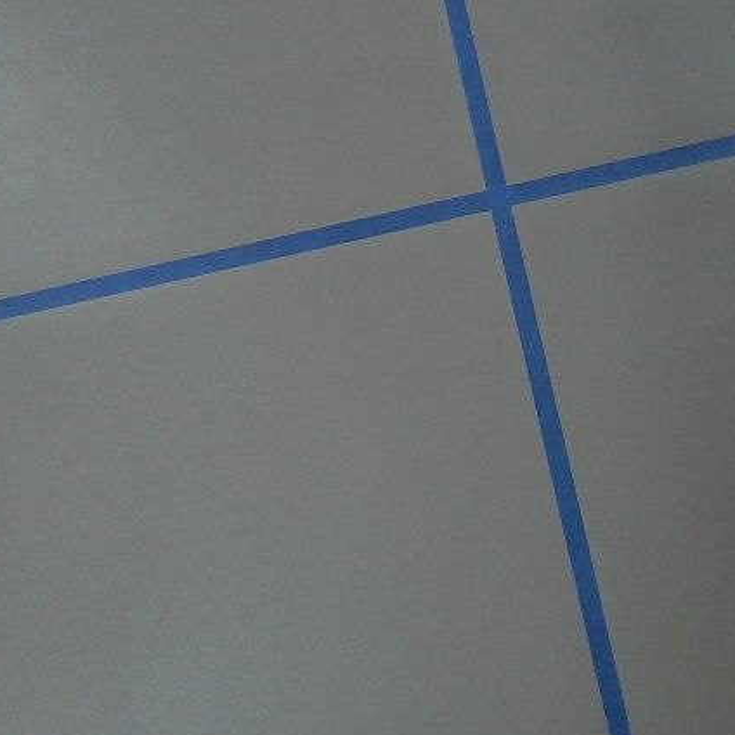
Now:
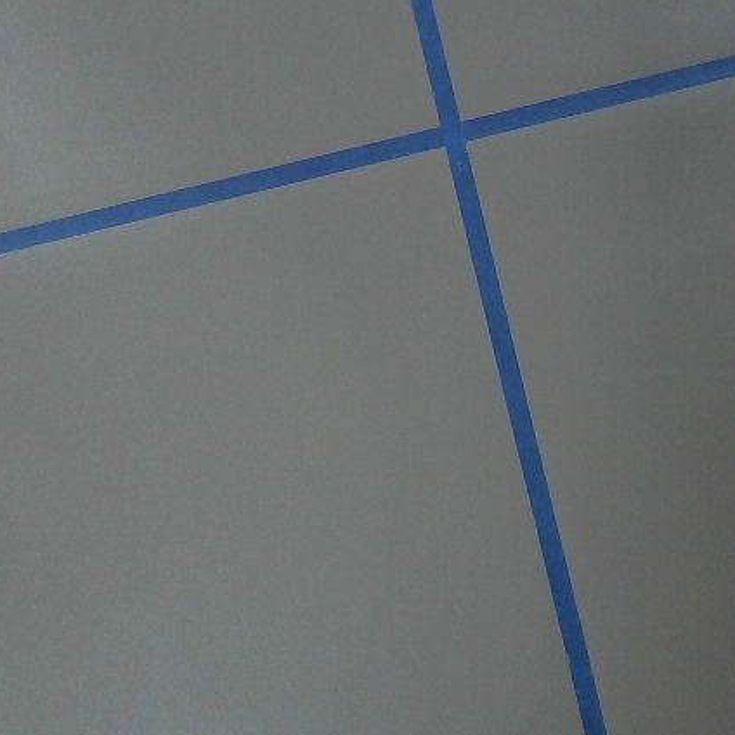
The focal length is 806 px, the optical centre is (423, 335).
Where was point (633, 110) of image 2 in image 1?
[678, 176]
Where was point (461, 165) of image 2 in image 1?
[507, 228]
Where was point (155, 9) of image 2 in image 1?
[208, 70]
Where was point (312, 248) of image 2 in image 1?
[360, 308]
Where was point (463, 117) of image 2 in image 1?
[509, 182]
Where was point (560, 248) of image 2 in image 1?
[605, 312]
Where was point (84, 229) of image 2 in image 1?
[135, 286]
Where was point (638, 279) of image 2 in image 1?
[682, 343]
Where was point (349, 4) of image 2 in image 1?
[399, 69]
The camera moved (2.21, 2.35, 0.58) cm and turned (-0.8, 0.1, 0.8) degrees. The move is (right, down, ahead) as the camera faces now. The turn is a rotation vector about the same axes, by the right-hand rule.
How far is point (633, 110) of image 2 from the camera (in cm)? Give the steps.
Match in image 1: (678, 176)
Lens distortion: small
Corrected for the turn = (678, 176) rotated by (0.8, -0.1, -0.8) degrees = (675, 161)
Disparity in y = 161 - 110 = 51 px
Pixels from centre = 161 - 335 = -174 px
Depth = (focal length * move down - pixels from centre * move ahead) / disparity = (806 * 2.35 - (-174) * 0.58) / 51 = (1894.1 - (-100.92)) / 51 = 1995.02 / 51 = 39.1 cm
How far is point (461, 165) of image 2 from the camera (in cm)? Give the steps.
Match in image 1: (507, 228)
Lens distortion: small
Corrected for the turn = (507, 228) rotated by (0.8, -0.1, -0.8) degrees = (504, 215)
Disparity in y = 215 - 165 = 50 px
Pixels from centre = 215 - 335 = -120 px
Depth = (focal length * move down - pixels from centre * move ahead) / disparity = (806 * 2.35 - (-120) * 0.58) / 50 = (1894.1 - (-69.6)) / 50 = 1963.7 / 50 = 39.3 cm
